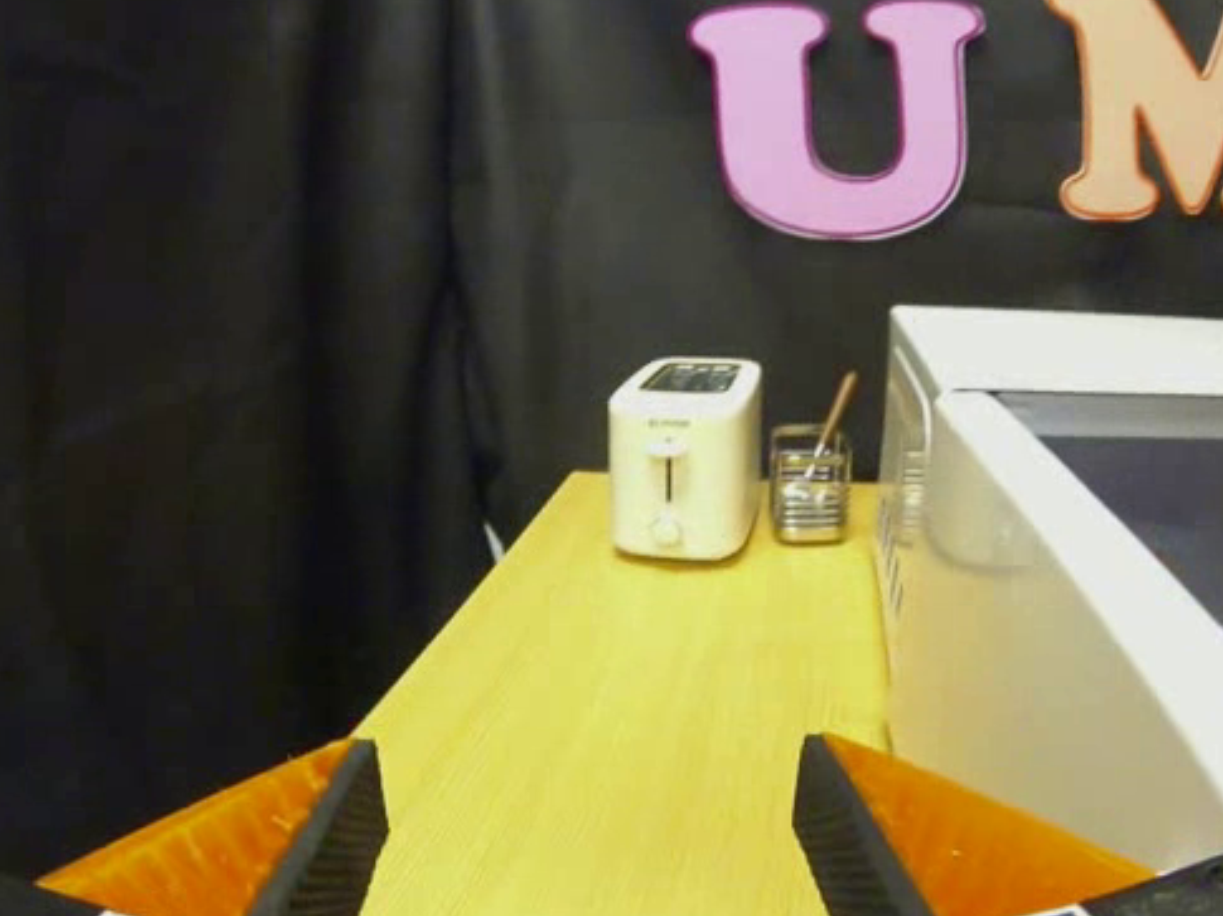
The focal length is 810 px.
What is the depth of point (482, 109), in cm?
84.4
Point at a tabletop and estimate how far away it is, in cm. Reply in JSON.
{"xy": [616, 738], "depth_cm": 44.2}
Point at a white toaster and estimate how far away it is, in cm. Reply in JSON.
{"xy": [687, 458], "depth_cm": 63.7}
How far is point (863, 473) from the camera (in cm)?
83.7
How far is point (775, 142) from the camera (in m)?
0.792
